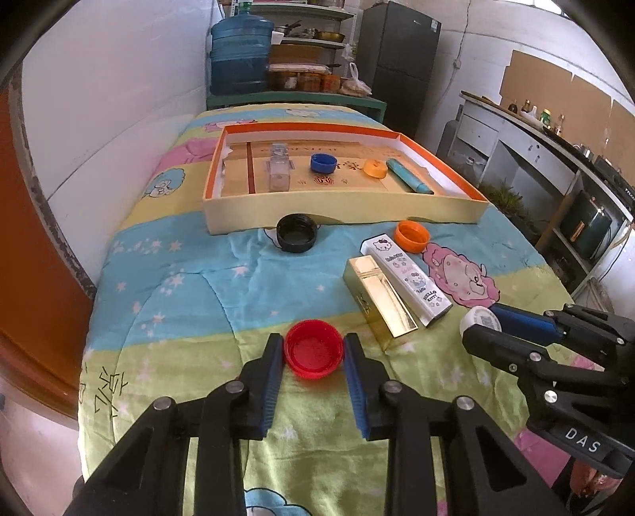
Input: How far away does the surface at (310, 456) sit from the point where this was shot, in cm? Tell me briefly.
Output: About 9.0 centimetres from the camera.
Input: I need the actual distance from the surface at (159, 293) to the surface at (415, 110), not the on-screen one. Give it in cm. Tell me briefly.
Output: About 246.8 centimetres, straight-line.
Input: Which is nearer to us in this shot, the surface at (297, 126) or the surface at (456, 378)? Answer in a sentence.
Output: I'd say the surface at (456, 378).
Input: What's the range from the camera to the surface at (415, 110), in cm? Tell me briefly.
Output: Depth: 173.5 centimetres.
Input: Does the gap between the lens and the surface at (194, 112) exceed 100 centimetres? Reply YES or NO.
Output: NO
